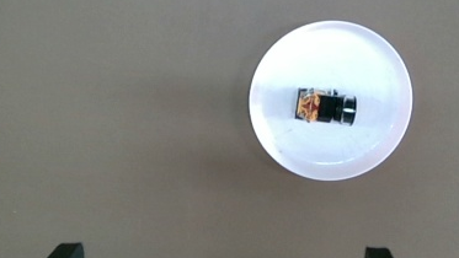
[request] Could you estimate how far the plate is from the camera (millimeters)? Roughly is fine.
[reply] around 545mm
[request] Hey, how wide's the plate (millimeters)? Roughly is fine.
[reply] around 185mm
